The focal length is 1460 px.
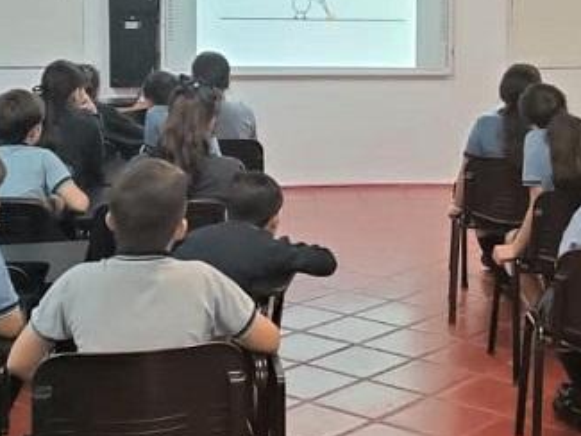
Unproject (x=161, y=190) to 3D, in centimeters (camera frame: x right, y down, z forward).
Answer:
(-26, -6, 308)

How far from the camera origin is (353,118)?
986cm

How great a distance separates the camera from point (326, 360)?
5.43 metres

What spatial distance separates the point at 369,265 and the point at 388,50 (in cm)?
299

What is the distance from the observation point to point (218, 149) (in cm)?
570

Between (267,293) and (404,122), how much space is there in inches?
238

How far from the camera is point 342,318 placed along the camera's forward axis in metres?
6.09

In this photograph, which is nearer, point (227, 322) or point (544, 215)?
point (227, 322)

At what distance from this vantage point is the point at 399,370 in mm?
5268

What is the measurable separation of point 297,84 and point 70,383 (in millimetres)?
6952

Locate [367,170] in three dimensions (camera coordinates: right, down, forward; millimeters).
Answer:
(525, -323, 9961)

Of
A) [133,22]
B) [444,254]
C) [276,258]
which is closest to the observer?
[276,258]

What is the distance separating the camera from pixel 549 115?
19.1 ft

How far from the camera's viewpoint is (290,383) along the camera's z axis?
5.14 m

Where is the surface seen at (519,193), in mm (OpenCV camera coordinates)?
(918, -97, 5806)

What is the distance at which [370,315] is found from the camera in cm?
614

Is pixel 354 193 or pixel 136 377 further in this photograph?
pixel 354 193

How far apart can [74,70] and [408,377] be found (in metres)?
2.16

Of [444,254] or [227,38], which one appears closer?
[444,254]

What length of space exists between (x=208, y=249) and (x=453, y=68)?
625 centimetres

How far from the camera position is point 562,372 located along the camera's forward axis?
17.0ft

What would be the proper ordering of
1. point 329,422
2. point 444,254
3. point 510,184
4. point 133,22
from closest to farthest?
point 329,422 < point 510,184 < point 444,254 < point 133,22

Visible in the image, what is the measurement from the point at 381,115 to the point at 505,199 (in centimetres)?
411
